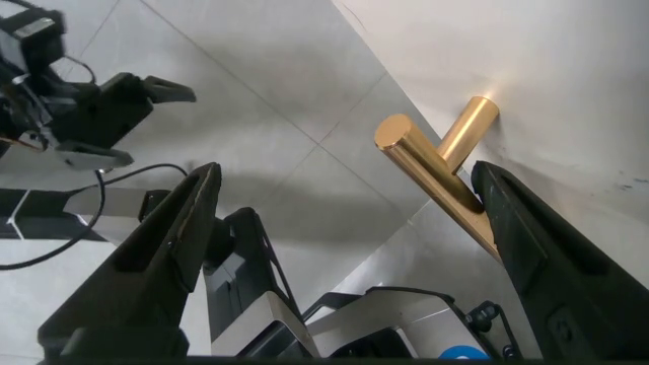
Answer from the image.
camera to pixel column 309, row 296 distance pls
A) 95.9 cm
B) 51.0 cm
A
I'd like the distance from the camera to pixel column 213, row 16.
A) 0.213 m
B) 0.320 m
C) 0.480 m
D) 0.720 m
C
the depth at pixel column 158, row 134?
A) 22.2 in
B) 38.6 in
A
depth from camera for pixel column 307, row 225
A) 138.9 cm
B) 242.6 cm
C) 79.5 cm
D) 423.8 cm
C
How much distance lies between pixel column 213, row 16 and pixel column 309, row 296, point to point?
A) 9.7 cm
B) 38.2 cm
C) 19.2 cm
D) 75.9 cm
D
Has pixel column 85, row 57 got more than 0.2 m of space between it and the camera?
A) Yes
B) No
A
